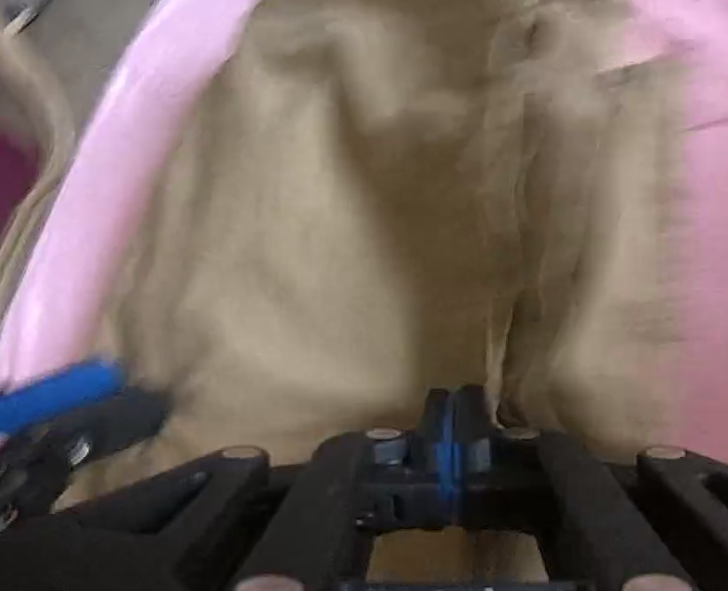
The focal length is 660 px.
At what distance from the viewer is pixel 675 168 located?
17.2 cm

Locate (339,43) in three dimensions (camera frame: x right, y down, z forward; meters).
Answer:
(-0.009, -0.076, 0.191)

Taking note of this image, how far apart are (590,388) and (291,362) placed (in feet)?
0.24

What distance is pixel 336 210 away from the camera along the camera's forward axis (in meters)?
0.17

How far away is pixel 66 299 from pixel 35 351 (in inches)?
1.43

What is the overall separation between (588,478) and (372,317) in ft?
0.28

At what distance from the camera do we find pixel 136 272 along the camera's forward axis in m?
0.22

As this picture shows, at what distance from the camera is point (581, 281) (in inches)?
4.89

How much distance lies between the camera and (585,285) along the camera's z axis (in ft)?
0.41

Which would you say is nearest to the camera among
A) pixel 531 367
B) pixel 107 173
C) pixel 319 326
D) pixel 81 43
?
pixel 531 367

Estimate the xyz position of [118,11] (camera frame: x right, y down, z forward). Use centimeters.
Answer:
(-83.5, -90.1, 192.9)

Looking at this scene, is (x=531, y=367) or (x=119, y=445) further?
(x=119, y=445)

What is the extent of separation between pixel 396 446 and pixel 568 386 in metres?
0.04

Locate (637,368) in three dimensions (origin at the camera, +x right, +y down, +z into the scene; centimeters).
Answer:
(5.4, 1.5, 12.3)

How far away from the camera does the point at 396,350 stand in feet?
0.50

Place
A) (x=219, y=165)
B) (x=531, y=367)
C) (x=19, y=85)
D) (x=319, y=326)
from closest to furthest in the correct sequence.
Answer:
(x=531, y=367) < (x=319, y=326) < (x=219, y=165) < (x=19, y=85)

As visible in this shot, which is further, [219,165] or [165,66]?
[165,66]

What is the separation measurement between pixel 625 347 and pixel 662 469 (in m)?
0.05

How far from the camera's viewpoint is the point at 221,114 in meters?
0.21

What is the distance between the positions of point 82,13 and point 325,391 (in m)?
2.62

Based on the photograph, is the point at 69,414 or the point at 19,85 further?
the point at 19,85

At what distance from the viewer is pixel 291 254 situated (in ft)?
0.57

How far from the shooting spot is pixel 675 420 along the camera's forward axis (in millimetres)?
145
